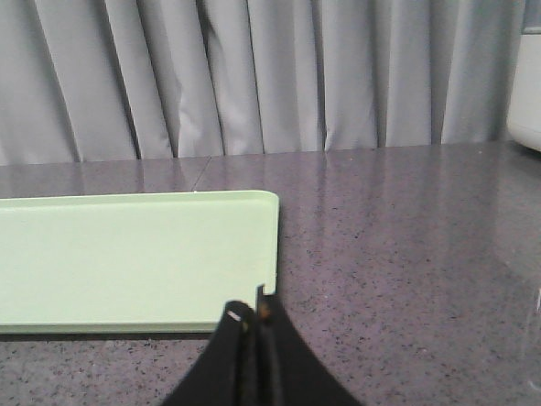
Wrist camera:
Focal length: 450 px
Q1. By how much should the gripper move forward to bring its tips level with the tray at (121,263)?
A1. Roughly 25.3 cm ahead of the tips.

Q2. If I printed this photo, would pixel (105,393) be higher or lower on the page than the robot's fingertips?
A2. In the photo, pixel (105,393) appears lower than the robot's fingertips.

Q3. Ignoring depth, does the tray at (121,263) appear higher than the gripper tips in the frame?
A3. Yes.

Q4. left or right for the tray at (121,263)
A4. left

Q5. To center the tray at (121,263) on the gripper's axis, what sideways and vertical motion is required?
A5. It's 11.3 cm to the left and 11.1 cm down in the gripper's frame.

